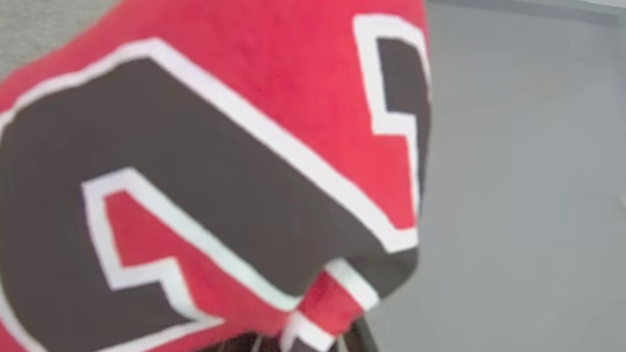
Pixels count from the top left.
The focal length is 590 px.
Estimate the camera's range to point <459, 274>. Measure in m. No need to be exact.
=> 0.66
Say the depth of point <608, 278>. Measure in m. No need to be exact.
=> 0.73
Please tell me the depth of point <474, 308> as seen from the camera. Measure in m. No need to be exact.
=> 0.65
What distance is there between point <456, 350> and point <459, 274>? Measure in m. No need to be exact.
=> 0.09
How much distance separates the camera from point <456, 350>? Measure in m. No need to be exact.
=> 0.62
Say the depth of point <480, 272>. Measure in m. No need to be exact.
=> 0.67
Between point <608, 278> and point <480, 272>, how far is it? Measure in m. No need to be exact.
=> 0.18
